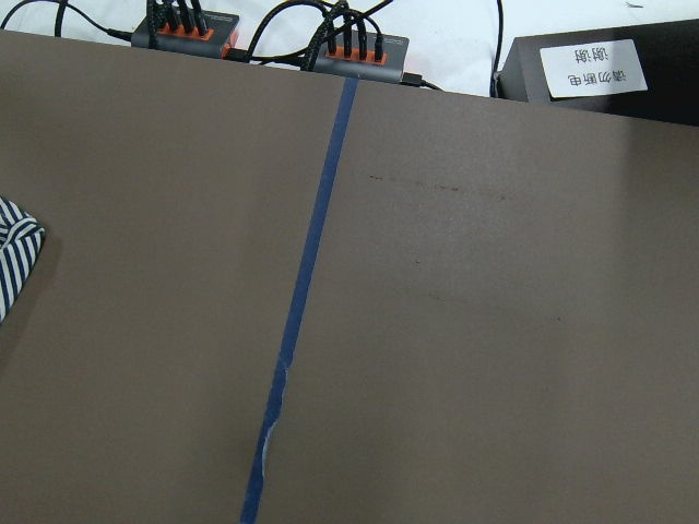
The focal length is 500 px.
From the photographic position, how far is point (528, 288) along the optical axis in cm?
34.6

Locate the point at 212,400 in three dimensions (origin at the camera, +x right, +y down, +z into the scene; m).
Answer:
(-0.092, 0.093, 0.336)

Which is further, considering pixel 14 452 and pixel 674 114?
pixel 674 114

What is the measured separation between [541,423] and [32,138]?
0.427 meters

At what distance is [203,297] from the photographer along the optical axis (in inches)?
13.95

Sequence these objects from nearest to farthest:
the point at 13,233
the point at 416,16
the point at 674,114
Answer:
the point at 13,233
the point at 674,114
the point at 416,16

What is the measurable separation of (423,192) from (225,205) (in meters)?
0.145

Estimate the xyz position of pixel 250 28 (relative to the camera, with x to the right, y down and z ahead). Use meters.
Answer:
(-0.105, -0.242, 0.527)

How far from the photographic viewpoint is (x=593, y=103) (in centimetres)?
41.5

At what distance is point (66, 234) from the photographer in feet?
1.220

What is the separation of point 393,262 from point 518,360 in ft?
0.346

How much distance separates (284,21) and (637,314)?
433 mm

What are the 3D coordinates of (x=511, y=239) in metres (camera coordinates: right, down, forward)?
(0.113, -0.015, 0.355)

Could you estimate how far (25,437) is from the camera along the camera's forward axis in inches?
13.20

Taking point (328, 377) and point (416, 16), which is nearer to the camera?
point (328, 377)

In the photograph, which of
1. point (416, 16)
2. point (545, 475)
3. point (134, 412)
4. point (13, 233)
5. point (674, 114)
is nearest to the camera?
point (545, 475)

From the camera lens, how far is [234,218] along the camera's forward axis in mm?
368

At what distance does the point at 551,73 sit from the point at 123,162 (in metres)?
0.353

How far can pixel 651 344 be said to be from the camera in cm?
33.3

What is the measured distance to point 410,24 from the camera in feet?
1.722

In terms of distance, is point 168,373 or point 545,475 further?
point 168,373

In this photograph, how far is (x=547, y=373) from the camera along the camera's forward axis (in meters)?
0.331

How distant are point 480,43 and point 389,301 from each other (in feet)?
1.046
